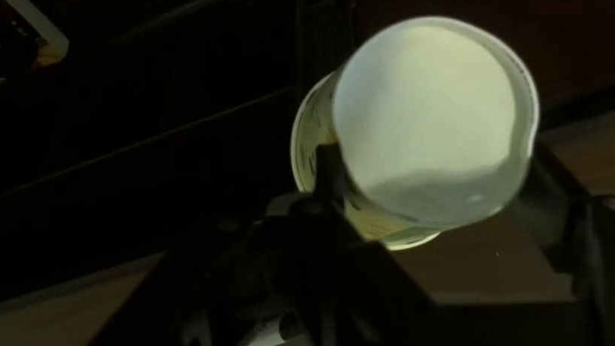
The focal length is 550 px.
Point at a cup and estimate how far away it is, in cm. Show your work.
Location: (425, 106)
Edges: (337, 70), (512, 197)
Apparent size = sqrt((512 - 337)^2 + (197 - 70)^2) = 216 px
Physical size ≈ 5.9 cm
Depth = focal length * physical size / apparent size = 550 * 5.9 / 216 = 15.0 cm
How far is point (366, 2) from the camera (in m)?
0.407
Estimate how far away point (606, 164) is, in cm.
27.0
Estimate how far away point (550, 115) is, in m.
0.269
